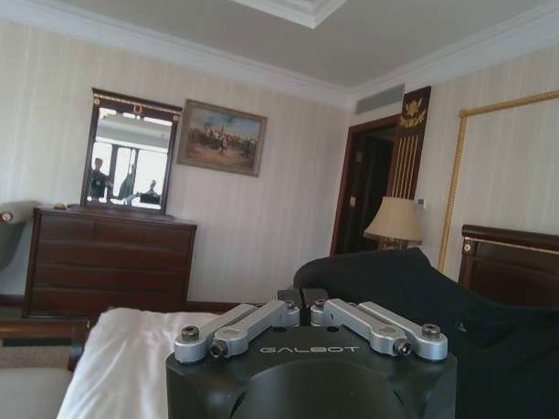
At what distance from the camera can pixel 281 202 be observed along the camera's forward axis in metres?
3.67

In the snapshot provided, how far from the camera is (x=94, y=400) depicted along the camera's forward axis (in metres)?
0.81

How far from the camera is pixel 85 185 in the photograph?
2924mm

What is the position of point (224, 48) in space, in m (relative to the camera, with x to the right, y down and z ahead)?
(-0.500, -1.450, 3.246)

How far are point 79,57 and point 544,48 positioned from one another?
3266 mm

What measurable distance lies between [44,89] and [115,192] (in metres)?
0.95

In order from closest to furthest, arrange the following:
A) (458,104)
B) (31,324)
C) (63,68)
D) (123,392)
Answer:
(123,392), (31,324), (458,104), (63,68)

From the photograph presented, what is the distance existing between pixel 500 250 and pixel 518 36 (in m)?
1.32

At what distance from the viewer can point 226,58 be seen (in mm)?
3359

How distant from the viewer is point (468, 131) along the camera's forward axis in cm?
244.1

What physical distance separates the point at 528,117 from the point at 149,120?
276.7 cm

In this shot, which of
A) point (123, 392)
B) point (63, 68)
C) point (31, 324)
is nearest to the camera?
point (123, 392)

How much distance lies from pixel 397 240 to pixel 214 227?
1684 millimetres

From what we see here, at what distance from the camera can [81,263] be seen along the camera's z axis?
2.60 meters

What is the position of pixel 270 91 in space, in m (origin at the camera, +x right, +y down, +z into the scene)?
(-0.087, -1.158, 3.546)

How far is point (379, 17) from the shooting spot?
2.40 meters

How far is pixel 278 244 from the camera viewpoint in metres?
3.68

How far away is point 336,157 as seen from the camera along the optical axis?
3885 millimetres

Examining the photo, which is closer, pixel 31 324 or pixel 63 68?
pixel 31 324

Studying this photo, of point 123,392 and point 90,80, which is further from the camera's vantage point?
point 90,80

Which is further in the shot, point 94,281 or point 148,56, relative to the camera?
point 148,56

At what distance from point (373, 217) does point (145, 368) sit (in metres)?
3.08

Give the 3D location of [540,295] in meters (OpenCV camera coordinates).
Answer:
(1.349, 0.445, 1.844)
